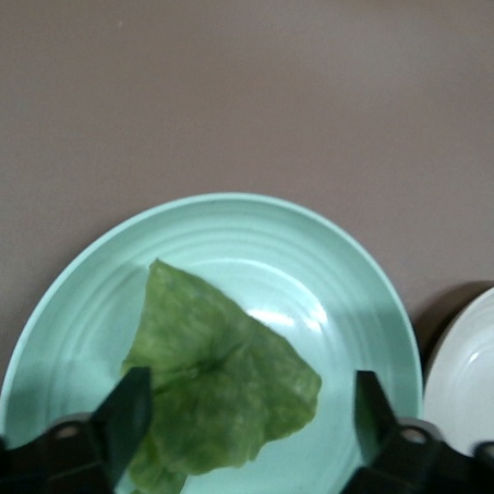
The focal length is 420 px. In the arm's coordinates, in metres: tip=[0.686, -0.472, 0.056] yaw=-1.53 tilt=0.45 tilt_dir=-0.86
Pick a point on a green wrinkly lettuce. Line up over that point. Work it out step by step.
Green wrinkly lettuce: pixel (233, 389)
Where the gripper would land: (229, 382)
Gap right in the picture ≈ 0.002 m
Gap up in the picture ≈ -0.004 m
Picture right, in the arm's axes = (cos(yaw), sin(yaw)) = (cos(-1.53), sin(-1.53)) = (0.041, -0.999)
Picture up, in the arm's axes = (-sin(yaw), cos(yaw)) = (0.999, 0.041)
Move = gap right × picture right + gap up × picture up = 0.002 × (0.041, -0.999) + (-0.004) × (0.999, 0.041) = (-0.004, -0.002) m
Target = tip + move = (0.686, -0.472) + (-0.004, -0.002) = (0.682, -0.474) m
Length of the move = √((-0.004)² + (-0.002)²) = 0.004 m
Already lined up (within 0.02 m)? 0.004 < 0.02, so yes
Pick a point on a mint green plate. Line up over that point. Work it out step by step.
Mint green plate: pixel (281, 260)
Where the gripper would land: (229, 382)
Gap right in the picture ≈ 0.030 m
Gap up in the picture ≈ 0.060 m
Picture right, in the arm's axes = (cos(yaw), sin(yaw)) = (cos(-1.53), sin(-1.53)) = (0.041, -0.999)
Picture up, in the arm's axes = (-sin(yaw), cos(yaw)) = (0.999, 0.041)
Move = gap right × picture right + gap up × picture up = 0.030 × (0.041, -0.999) + 0.060 × (0.999, 0.041) = (0.061, -0.028) m
Target = tip + move = (0.686, -0.472) + (0.061, -0.028) = (0.747, -0.500) m
Length of the move = √(0.061² + (-0.028)²) = 0.067 m
Already lined up (within 0.02 m)? 0.067 ≥ 0.02, so no
